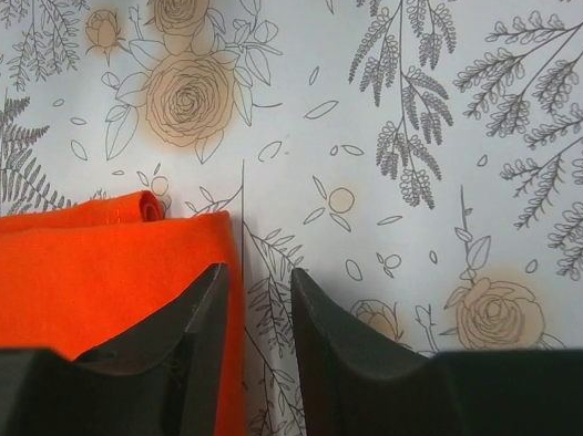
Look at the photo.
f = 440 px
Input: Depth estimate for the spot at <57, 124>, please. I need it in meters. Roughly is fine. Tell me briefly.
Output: The spot at <57, 124> lies at roughly 0.19 meters from the camera.
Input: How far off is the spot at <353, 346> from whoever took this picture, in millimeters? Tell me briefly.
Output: The z-distance from the camera to the spot at <353, 346> is 80 millimeters.
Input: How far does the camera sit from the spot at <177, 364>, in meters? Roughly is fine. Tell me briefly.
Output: Measured from the camera, the spot at <177, 364> is 0.07 meters away.
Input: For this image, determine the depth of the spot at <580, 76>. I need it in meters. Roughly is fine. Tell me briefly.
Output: The spot at <580, 76> is at a depth of 0.14 meters.
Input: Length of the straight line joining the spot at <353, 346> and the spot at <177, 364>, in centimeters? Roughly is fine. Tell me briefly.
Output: The spot at <177, 364> lies at a distance from the spot at <353, 346> of about 3 centimeters.
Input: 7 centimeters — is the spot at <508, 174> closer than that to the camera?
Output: No.
